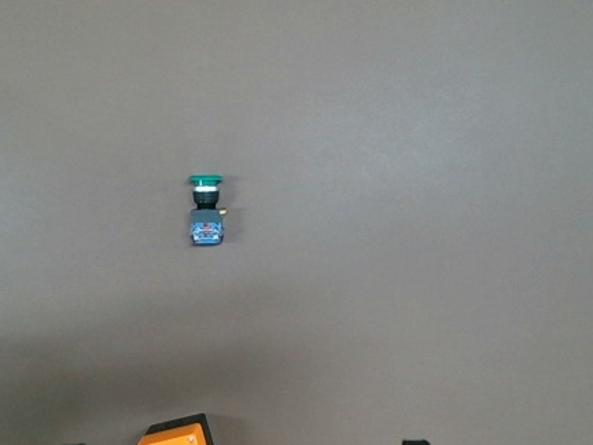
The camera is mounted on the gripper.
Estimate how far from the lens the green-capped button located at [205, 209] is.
24 inches
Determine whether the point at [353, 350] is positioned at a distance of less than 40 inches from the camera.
yes
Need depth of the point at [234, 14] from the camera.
24 inches
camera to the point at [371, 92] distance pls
24 inches
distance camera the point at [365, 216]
24 inches
